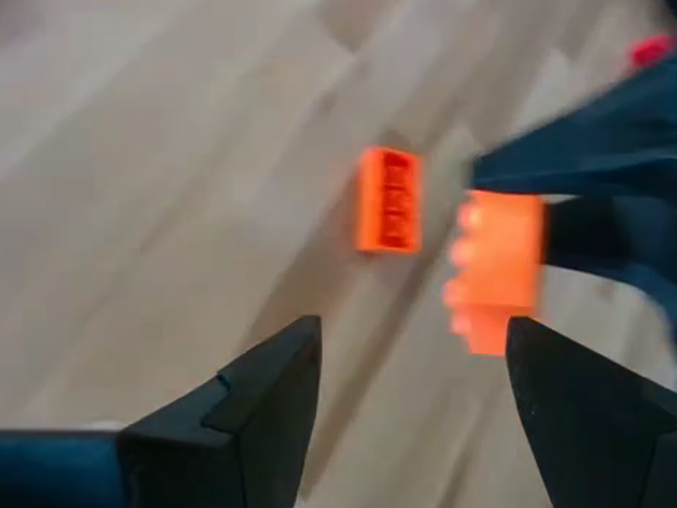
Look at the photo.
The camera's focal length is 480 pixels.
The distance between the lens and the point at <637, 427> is 6.0 centimeters.
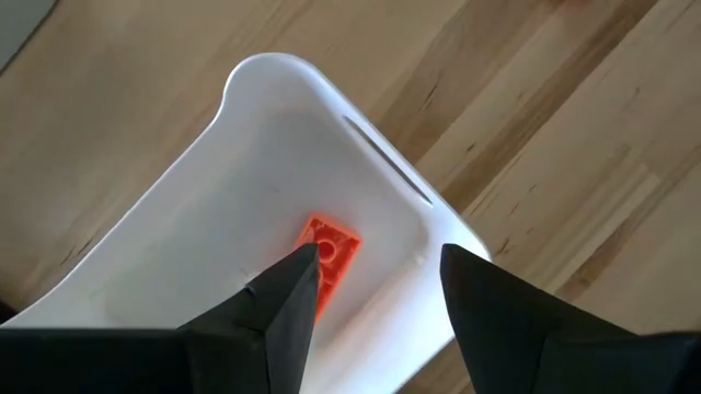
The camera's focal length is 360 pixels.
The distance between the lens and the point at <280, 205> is 21.6 centimeters.
